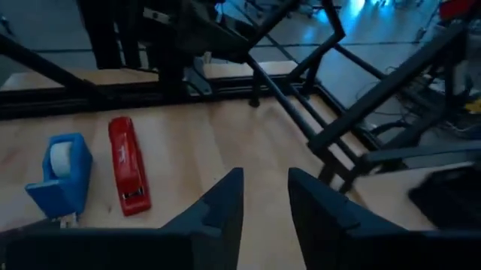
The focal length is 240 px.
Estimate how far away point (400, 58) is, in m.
2.790
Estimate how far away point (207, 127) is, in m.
0.500
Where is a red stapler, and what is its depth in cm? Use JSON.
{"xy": [128, 165], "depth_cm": 34.0}
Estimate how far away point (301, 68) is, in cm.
57.1
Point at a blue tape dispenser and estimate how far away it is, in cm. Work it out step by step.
Location: (62, 174)
Edges: (51, 218), (66, 134)
Size in the image = sqrt((66 - 51)**2 + (218 - 134)**2) = 85 px
Physical size ~ 12.4 cm
Depth = focal length * physical size / size in the image = 240 * 12.4 / 85 = 35.0 cm
